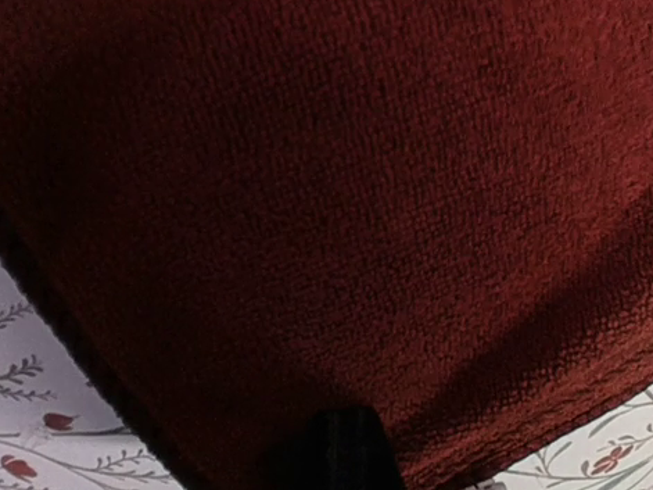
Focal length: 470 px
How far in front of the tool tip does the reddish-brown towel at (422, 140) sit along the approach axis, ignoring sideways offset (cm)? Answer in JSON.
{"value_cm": 0.8}
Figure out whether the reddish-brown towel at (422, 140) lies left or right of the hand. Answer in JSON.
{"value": "right"}
